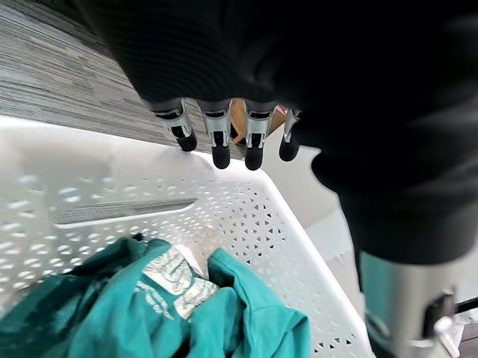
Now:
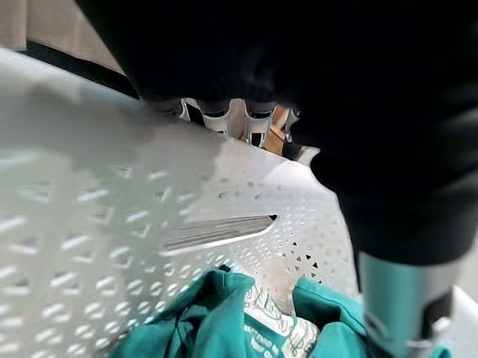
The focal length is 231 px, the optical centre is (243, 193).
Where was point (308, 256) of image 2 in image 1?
[232, 231]
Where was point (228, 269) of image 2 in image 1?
[143, 238]
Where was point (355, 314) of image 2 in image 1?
[244, 283]
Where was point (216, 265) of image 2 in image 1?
[133, 233]
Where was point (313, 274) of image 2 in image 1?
[231, 245]
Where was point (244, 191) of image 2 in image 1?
[146, 181]
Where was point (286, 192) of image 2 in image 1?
[199, 181]
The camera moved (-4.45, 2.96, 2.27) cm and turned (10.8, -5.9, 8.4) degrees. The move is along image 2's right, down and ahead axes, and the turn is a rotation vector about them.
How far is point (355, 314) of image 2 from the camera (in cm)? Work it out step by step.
Same point in image 1: (244, 283)
Lens distortion: small
Corrected for the turn = (244, 283) rotated by (-10.8, 5.9, -8.4) degrees = (287, 336)
Shift in x = 287 − 355 = -68 px
Pixels from centre = 287 − 243 = 44 px
Depth = (focal length × move right − pixels from centre × move ahead) / shift = (231 × (-4.45) − 44 × 2.27) / (-68) = (-1027.95 − 99.88) / (-68) = -1127.83 / (-68) = 16.6 cm
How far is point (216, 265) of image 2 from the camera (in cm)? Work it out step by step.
Same point in image 1: (133, 233)
Lens distortion: small
Corrected for the turn = (133, 233) rotated by (-10.8, 5.9, -8.4) degrees = (166, 292)
Shift in x = 166 − 216 = -50 px
Pixels from centre = 166 − 243 = -77 px
Depth = (focal length × move right − pixels from centre × move ahead) / shift = (231 × (-4.45) − (-77) × 2.27) / (-50) = (-1027.95 − (-174.79)) / (-50) = -853.16 / (-50) = 17.1 cm
